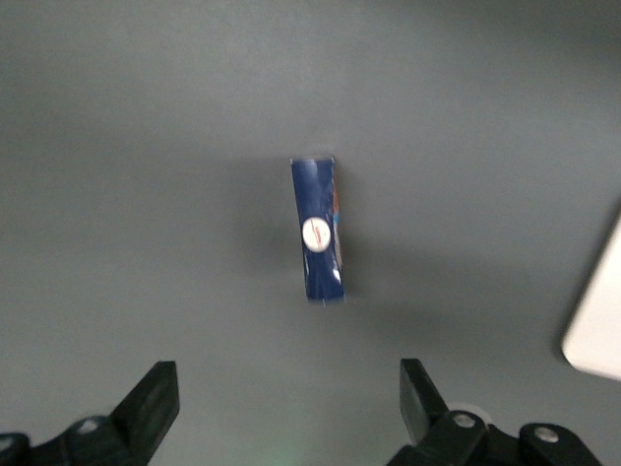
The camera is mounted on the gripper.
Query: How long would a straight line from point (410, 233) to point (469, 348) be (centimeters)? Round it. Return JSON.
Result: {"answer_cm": 19}
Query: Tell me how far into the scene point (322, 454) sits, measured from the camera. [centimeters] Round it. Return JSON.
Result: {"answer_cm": 57}
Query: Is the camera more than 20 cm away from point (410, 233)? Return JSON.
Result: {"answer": true}
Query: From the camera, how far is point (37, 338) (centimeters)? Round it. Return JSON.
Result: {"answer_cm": 55}
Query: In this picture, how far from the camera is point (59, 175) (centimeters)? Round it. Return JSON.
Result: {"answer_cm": 47}
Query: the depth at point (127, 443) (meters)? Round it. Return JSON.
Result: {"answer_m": 0.11}
